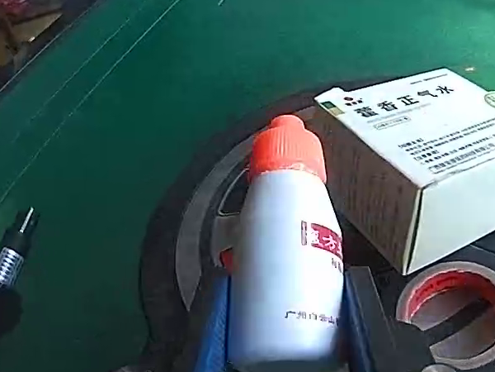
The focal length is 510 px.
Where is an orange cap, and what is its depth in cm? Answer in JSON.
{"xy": [288, 148], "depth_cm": 13.6}
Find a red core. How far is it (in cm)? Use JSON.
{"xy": [458, 300], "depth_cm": 19.7}
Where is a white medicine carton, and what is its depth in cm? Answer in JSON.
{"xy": [441, 159], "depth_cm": 17.7}
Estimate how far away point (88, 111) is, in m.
0.405
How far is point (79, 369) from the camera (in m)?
0.214
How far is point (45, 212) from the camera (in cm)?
31.2
